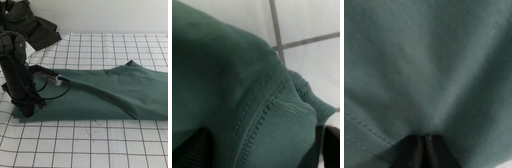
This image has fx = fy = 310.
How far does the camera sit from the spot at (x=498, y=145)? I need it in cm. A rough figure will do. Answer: 11 centimetres
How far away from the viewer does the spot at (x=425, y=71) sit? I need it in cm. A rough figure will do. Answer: 11 centimetres
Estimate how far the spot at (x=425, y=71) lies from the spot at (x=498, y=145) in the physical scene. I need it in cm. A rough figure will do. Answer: 4 centimetres
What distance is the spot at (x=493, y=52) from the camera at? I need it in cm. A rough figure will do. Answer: 11 centimetres
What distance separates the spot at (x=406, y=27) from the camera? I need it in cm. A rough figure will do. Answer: 10 centimetres
